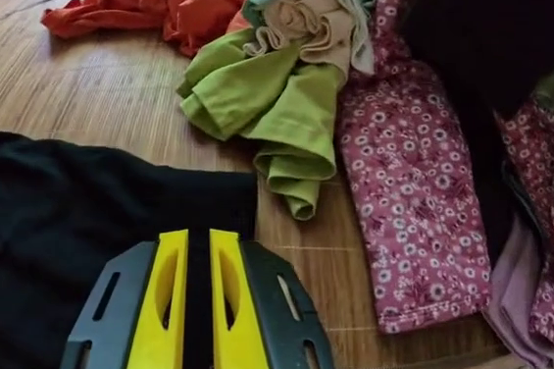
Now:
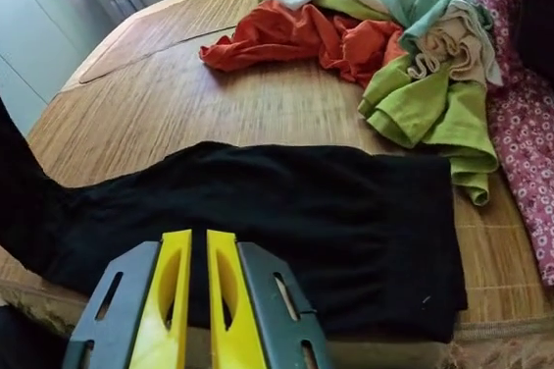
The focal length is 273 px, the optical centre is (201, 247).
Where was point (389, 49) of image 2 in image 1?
[233, 20]
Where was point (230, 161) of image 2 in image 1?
[10, 159]
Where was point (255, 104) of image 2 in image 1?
[75, 78]
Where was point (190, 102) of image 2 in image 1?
[18, 73]
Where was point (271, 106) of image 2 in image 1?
[89, 81]
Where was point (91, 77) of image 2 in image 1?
out of view
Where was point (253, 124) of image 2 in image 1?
[63, 101]
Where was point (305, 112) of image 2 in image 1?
[121, 89]
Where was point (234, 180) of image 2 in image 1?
[13, 176]
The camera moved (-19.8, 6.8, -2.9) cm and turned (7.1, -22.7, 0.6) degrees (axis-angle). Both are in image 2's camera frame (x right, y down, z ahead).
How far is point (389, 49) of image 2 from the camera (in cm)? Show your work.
In image 1: (233, 20)
Lens distortion: too large to triangulate
Depth ~ 41.8 cm
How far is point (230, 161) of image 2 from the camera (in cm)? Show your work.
In image 1: (10, 159)
Lens distortion: too large to triangulate
Depth ~ 51.3 cm
